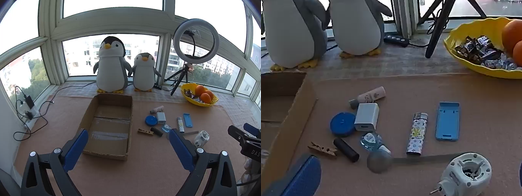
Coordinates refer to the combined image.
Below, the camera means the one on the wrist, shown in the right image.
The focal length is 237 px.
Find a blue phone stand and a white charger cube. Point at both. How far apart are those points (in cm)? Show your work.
Blue phone stand: at (448, 121), depth ≈ 39.9 cm
White charger cube: at (366, 117), depth ≈ 39.7 cm
Gap across the image ≈ 14.1 cm
Depth gap = 39.9 - 39.7 = 0.2 cm
Total distance = √(gap across the image² + depth gap²) = √(14.1² + 0.2²) = 14.1 cm
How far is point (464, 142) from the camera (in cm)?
36.9
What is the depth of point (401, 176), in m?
0.33
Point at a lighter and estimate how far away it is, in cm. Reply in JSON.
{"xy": [417, 134], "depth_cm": 37.8}
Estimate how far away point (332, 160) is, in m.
0.36
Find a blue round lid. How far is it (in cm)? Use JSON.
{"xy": [343, 124], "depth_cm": 39.9}
